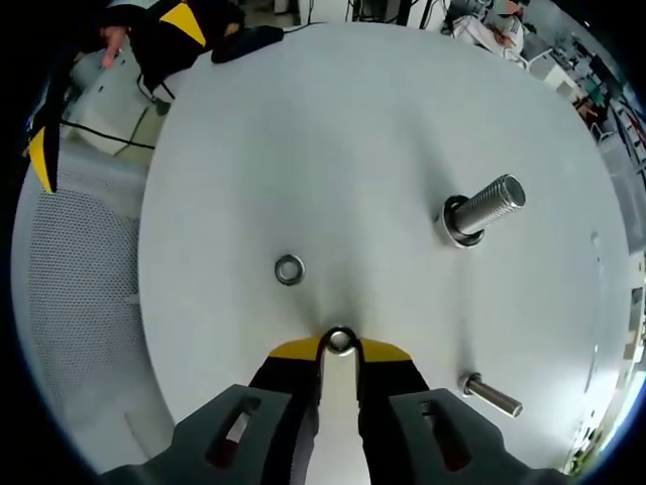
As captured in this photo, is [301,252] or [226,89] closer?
[301,252]

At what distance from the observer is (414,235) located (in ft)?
0.44

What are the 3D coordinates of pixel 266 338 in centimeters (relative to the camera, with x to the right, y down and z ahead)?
(-4.0, 5.8, 12.2)

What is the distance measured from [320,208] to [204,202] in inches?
3.57

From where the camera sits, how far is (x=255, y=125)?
0.15 m

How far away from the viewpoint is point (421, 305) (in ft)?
0.41

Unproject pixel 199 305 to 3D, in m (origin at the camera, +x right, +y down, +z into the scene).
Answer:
(-0.093, 0.042, 0.126)

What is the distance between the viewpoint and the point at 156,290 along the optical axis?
0.419 feet

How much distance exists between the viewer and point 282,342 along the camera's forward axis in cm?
12.1

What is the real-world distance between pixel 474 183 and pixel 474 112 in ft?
0.34

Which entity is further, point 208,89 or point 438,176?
point 208,89

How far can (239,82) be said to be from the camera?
17.2 cm

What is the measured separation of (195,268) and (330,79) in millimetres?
210

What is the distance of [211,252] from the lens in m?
0.13

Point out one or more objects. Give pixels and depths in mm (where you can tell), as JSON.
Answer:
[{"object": "pinched washer", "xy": [339, 342], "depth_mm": 120}, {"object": "small upright bolt", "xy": [492, 394]}]

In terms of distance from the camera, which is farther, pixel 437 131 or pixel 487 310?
pixel 437 131

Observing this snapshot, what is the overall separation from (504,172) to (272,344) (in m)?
0.24

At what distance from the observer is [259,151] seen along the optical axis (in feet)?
0.49
